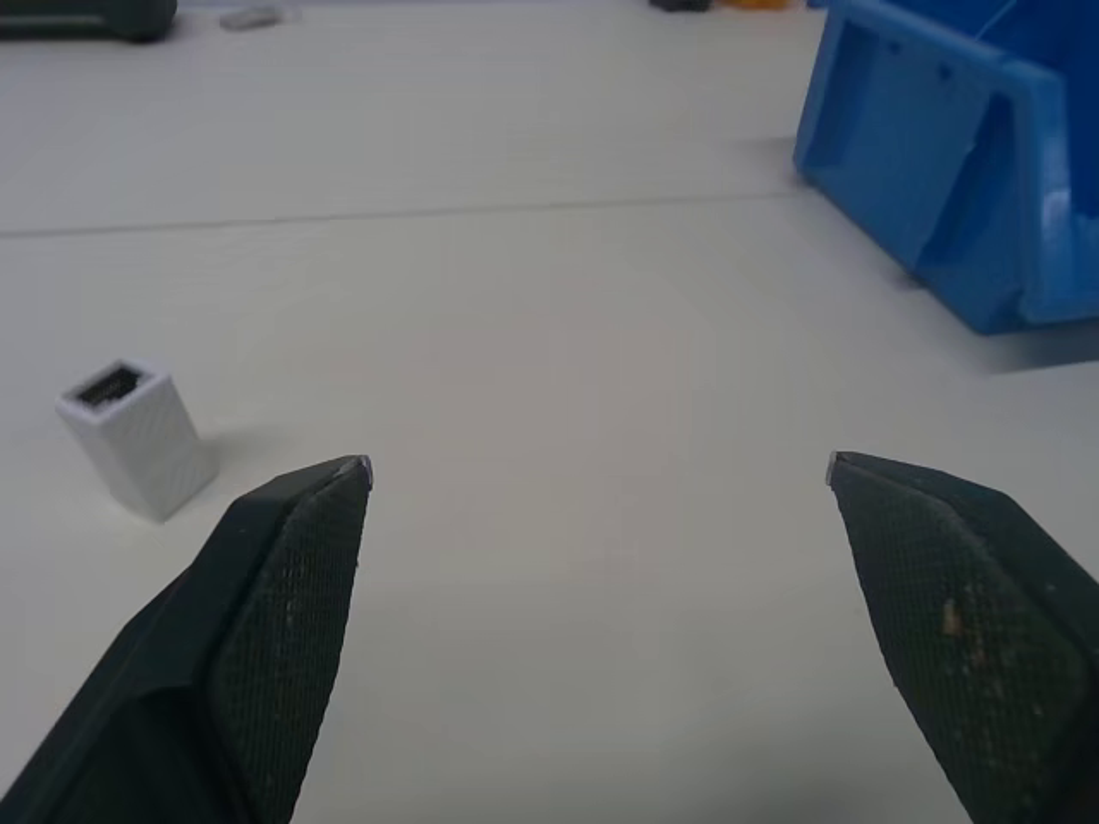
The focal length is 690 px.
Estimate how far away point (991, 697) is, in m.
0.067
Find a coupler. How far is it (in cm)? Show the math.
Location: (134, 436)
Edge pixels: (99, 373), (186, 502)
Size in pixels = √((186 − 99)² + (502 − 373)²) = 156 px
Real size ≈ 4.2 cm
Distance = focal length × real size / size in pixels = 690 × 4.2 / 156 = 18.6 cm
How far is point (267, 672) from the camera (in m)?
0.067
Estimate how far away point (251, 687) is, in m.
0.064
